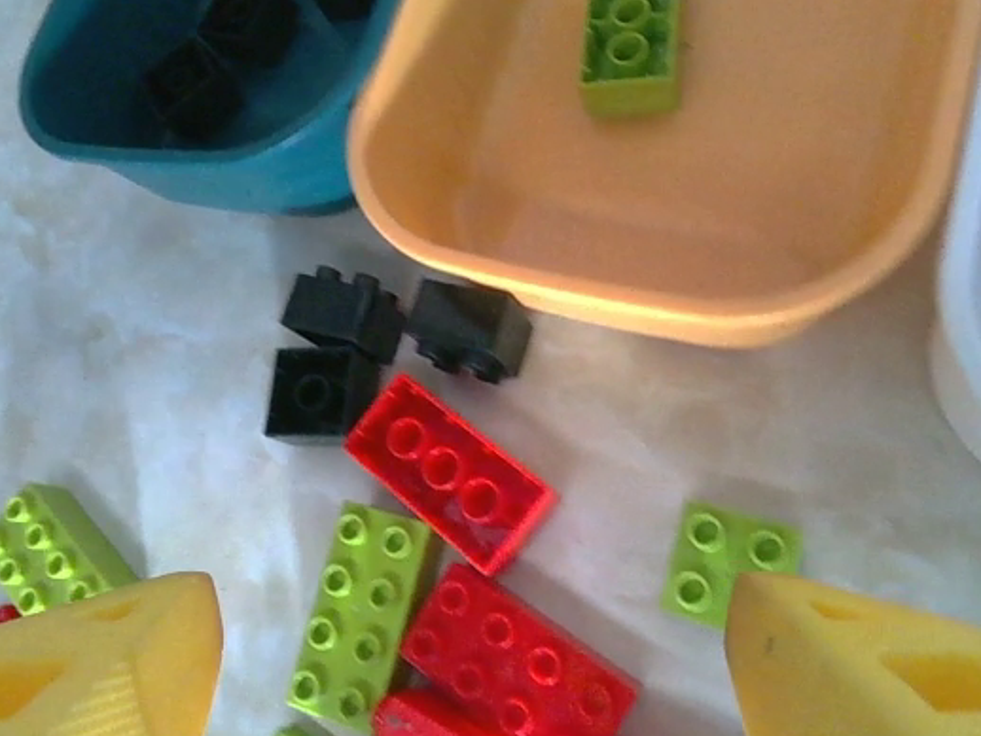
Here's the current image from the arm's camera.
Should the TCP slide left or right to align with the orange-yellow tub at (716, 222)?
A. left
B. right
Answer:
B. right
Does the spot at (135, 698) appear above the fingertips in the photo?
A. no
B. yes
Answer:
A. no
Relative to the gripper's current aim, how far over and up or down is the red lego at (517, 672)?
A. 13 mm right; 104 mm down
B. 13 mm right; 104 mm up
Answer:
A. 13 mm right; 104 mm down
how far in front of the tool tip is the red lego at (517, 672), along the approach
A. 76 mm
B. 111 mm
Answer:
A. 76 mm
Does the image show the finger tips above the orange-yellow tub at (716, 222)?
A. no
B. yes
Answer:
A. no
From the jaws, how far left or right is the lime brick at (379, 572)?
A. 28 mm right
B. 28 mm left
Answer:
B. 28 mm left
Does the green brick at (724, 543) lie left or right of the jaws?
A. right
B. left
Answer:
A. right
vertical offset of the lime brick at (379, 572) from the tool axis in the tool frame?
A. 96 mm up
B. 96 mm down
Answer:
B. 96 mm down
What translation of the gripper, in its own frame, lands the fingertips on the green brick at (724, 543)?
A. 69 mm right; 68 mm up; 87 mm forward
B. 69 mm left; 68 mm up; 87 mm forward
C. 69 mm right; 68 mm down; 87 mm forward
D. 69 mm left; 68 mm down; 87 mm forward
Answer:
C. 69 mm right; 68 mm down; 87 mm forward
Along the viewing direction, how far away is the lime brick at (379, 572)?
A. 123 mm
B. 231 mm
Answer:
B. 231 mm
